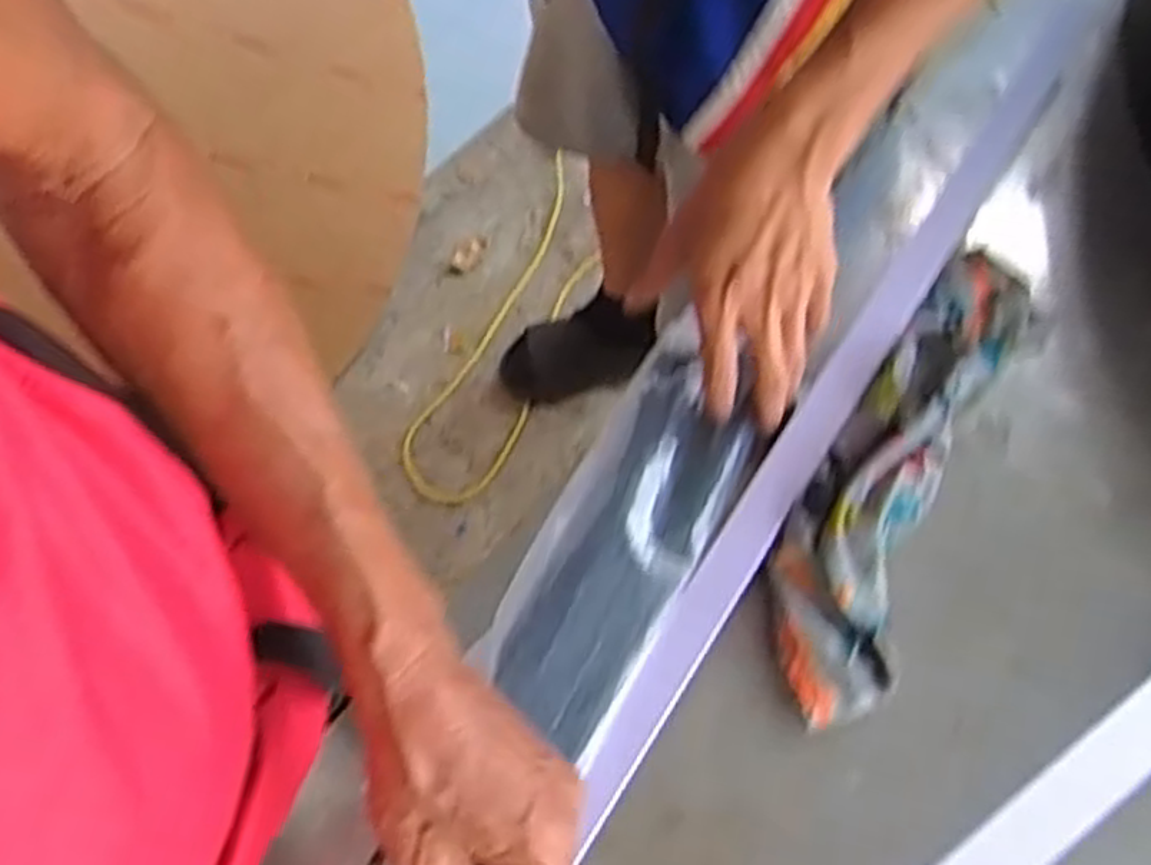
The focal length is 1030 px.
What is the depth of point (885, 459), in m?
0.575
